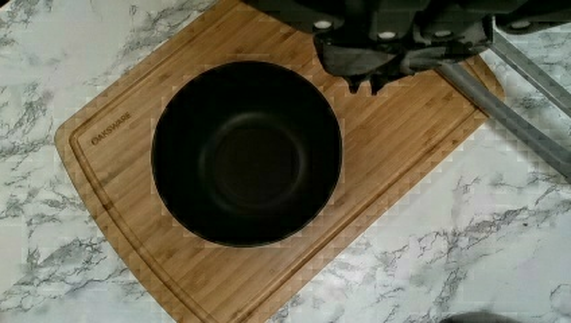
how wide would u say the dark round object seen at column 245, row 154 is 16.7 centimeters
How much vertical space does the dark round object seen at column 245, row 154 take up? 8.2 centimeters
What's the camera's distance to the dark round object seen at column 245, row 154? 42.9 centimeters
